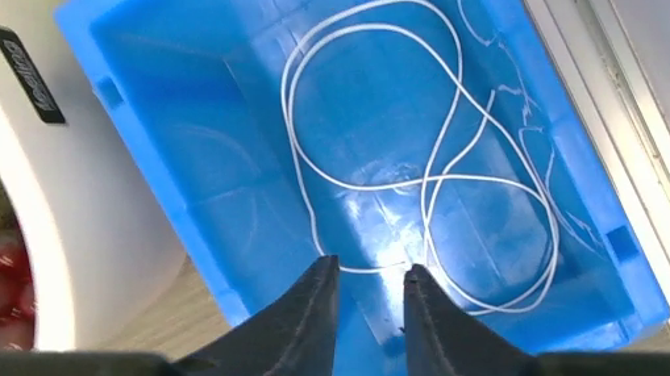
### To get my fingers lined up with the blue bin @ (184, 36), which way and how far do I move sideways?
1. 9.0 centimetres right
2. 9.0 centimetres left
2.

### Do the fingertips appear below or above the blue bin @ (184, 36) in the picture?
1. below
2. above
1.

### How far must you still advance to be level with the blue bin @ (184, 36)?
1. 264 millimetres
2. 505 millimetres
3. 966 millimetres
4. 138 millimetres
4.

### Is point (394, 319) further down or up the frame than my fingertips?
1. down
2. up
1.

